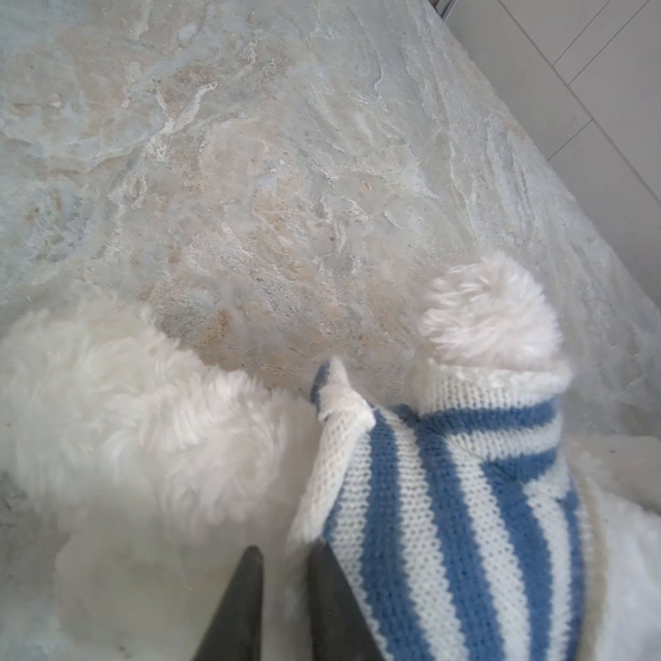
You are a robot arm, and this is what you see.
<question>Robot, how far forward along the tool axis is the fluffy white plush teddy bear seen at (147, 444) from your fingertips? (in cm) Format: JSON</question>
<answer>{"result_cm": 3.3}</answer>
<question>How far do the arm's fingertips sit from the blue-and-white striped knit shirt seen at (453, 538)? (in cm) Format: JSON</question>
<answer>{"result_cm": 4.3}</answer>
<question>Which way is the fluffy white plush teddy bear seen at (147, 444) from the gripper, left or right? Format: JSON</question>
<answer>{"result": "left"}</answer>
